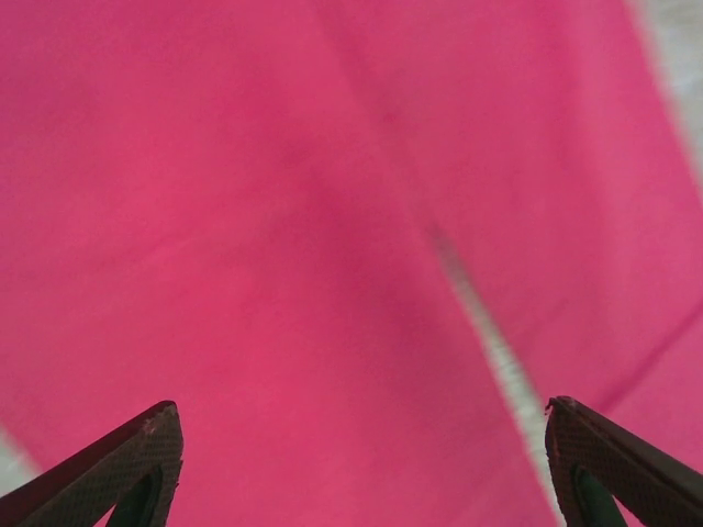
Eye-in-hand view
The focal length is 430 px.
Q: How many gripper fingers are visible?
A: two
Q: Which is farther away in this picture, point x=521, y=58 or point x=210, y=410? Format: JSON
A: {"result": "point x=521, y=58"}
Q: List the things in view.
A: pink cloth, two dark gripper fingers, pale surface
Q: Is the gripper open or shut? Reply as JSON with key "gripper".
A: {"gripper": "open"}
